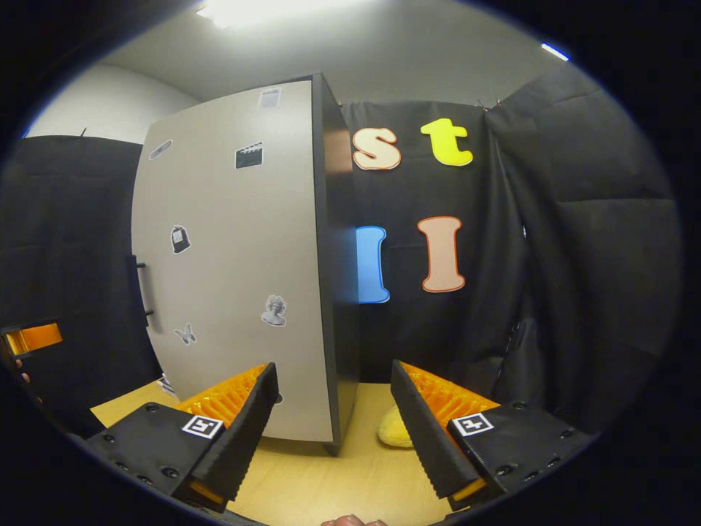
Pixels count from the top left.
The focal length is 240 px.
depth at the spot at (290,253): 296 mm
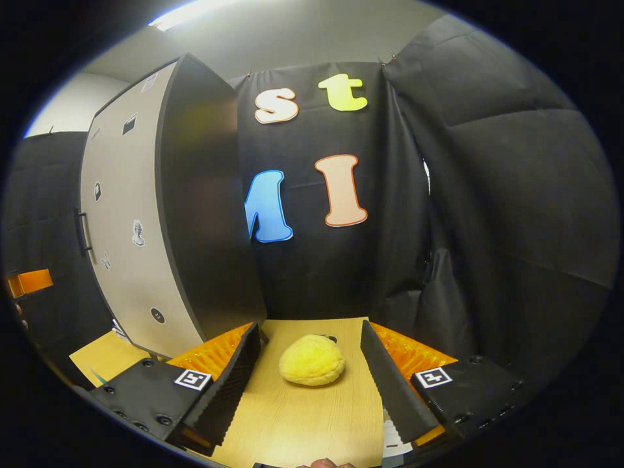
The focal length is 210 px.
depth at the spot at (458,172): 441 mm
